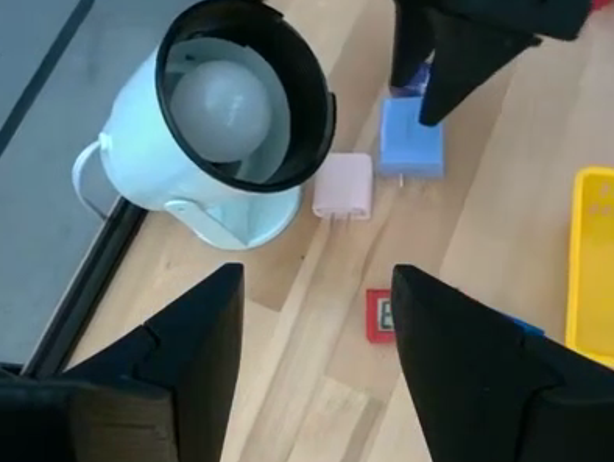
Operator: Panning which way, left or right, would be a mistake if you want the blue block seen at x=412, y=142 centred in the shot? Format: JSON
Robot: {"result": "left"}
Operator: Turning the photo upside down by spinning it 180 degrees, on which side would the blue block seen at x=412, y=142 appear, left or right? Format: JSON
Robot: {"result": "left"}
